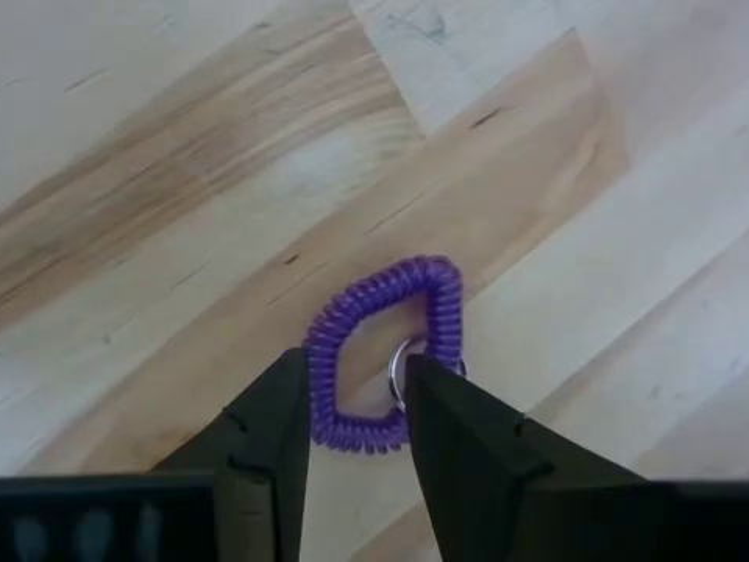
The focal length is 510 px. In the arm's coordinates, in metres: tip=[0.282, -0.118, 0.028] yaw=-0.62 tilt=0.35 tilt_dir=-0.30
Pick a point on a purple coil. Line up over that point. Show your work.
Purple coil: at (426, 273)
Where the gripper would land: (335, 346)
Offset right in the image ≈ 0.024 m
Offset up in the image ≈ 0.017 m
Image right, in the arm's axes = (cos(yaw), sin(yaw)) = (cos(-0.62), sin(-0.62)) = (0.814, -0.581)
Image up, in the arm's axes = (-sin(yaw), cos(yaw)) = (0.581, 0.814)
Move = offset right × image right + offset up × image up = 0.024 × (0.814, -0.581) + 0.017 × (0.581, 0.814) = (0.029, 0.000) m
Target = tip + move = (0.282, -0.118) + (0.029, 0.000) = (0.311, -0.118) m
Length of the move = √(0.029² + 0.000²) = 0.029 m
Lined up before the move (within 0.02 m)? 0.029 ≥ 0.02, so no
